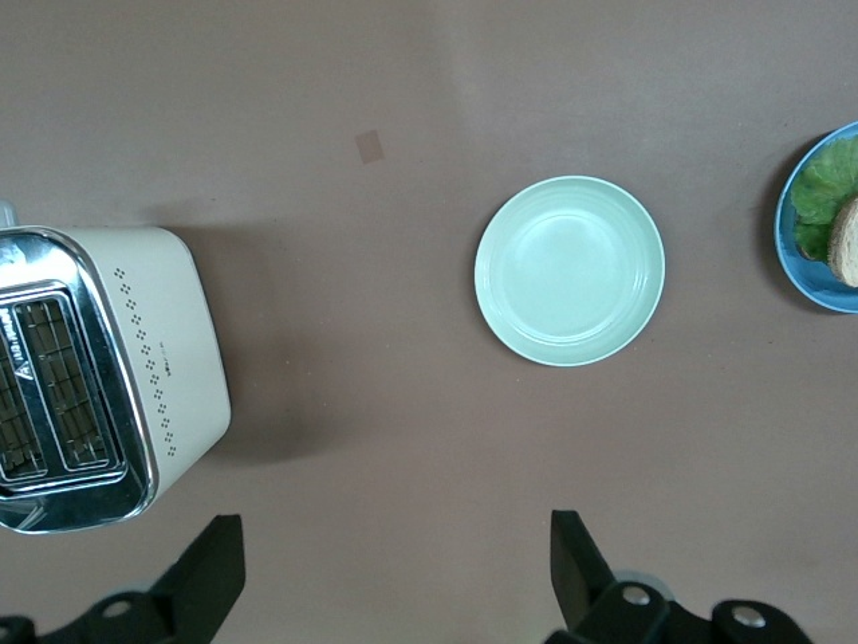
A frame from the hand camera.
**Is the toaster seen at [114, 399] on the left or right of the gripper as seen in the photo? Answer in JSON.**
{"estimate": "left"}

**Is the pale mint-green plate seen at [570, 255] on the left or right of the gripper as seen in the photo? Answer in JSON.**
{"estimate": "right"}

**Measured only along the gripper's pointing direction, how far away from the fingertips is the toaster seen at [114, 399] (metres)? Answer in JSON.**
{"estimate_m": 0.246}

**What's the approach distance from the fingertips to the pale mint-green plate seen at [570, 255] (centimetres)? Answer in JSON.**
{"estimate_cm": 40.7}

